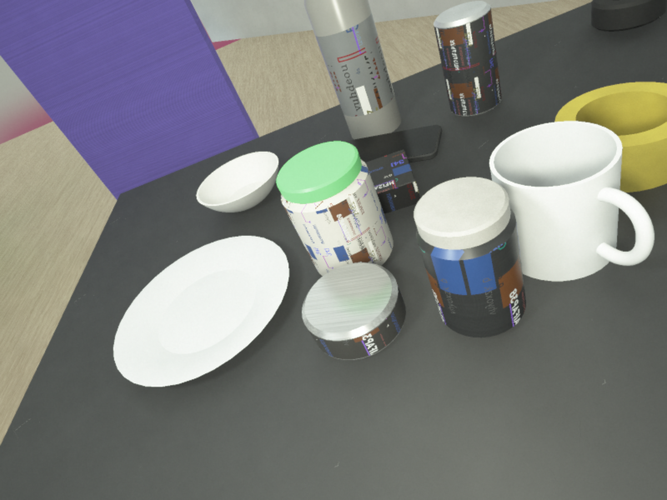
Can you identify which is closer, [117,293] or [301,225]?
[301,225]

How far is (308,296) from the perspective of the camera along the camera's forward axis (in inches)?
15.50

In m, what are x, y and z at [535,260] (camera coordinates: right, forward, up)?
(0.158, 0.354, -0.008)

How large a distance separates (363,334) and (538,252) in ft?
0.484

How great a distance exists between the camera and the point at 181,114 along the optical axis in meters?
1.566

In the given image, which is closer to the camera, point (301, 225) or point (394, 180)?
point (301, 225)

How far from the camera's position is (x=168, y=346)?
45.9cm

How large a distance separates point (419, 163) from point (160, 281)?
34.1 centimetres

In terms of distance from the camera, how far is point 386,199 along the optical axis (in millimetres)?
489

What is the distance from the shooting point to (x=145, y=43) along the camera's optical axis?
1.418 m

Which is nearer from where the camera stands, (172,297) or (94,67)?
(172,297)

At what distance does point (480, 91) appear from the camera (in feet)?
1.842

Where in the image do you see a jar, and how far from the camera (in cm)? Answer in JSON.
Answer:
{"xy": [334, 207], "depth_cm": 37.9}

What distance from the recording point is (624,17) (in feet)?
1.982

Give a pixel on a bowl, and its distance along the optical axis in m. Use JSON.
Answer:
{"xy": [239, 182], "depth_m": 0.664}

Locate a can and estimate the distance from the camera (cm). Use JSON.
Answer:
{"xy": [354, 311], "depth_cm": 36.2}

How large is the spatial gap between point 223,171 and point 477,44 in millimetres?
377

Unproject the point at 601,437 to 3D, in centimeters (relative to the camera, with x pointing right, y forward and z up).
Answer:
(15.9, 26.8, -11.1)

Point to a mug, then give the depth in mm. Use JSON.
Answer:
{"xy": [572, 212], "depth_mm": 313}

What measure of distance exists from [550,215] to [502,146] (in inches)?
2.93

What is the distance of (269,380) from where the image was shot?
15.20 inches
